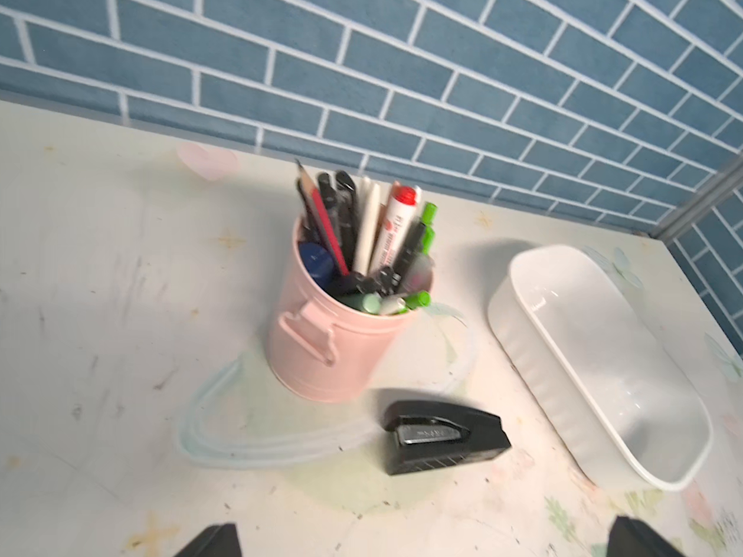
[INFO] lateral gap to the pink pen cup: Left: 6 cm
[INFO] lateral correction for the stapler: Right
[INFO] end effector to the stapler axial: 17 cm
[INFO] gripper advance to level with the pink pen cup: 15 cm
